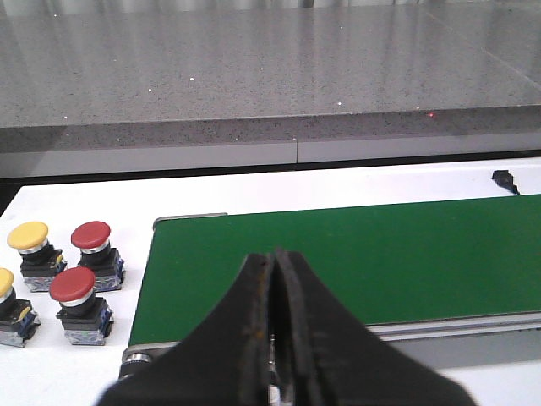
Identify the direction, left or right, in which the yellow button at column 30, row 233 must move to be horizontally centred in the picture. -> right
Estimate the width of the yellow button: is it above 2 centimeters? -> Yes
Imagine sliding the yellow button at column 30, row 233 to where the green conveyor belt at column 457, row 258 is: how far left/right, up/down and forward/back does it go, by the camera's axes? (Unit: centimeters) Count left and down and forward as positive. -> [-41.8, 2.0, -3.3]
